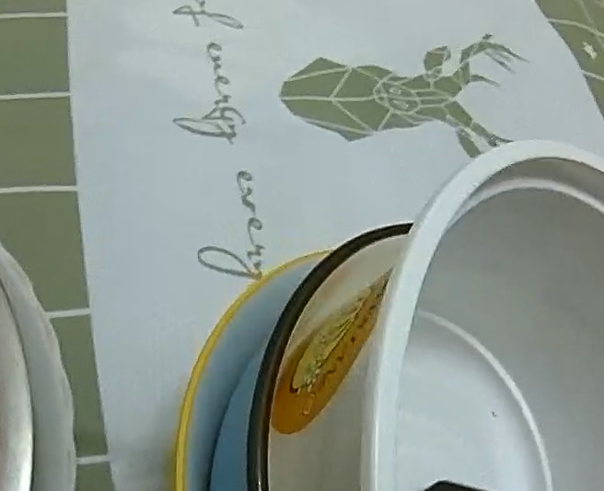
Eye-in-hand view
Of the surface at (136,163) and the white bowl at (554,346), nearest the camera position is the white bowl at (554,346).
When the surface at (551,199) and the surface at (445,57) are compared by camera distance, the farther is the surface at (445,57).
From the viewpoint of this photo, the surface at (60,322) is 0.211 metres away.
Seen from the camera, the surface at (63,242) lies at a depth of 0.226 metres.
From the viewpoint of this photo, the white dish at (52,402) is 0.158 metres away.
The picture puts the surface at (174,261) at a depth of 0.237 metres.
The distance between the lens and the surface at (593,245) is 0.157 metres.
